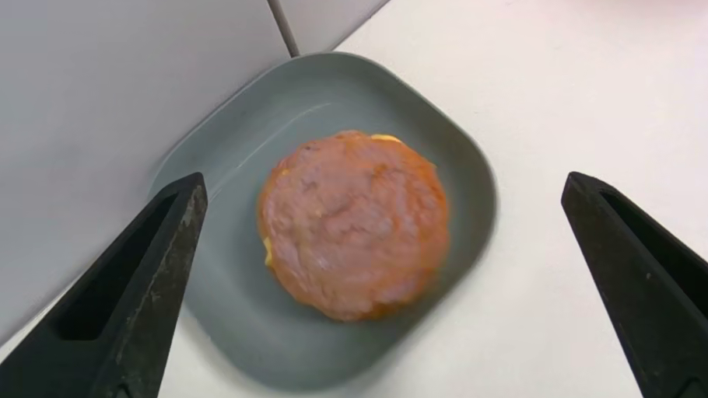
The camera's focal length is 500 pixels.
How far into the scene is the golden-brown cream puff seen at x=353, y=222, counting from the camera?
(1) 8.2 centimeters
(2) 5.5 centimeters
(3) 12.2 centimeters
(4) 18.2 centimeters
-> (4)
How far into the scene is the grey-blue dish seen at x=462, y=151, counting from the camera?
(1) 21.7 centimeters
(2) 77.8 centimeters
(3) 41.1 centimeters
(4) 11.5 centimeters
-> (1)
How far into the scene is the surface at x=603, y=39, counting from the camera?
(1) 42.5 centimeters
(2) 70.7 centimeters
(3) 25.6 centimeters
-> (3)
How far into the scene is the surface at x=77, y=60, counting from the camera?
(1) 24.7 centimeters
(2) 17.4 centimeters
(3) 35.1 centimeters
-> (2)
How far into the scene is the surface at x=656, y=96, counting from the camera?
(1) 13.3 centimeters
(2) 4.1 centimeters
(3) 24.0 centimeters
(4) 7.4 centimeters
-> (3)
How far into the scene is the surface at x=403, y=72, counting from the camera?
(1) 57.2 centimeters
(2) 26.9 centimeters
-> (2)
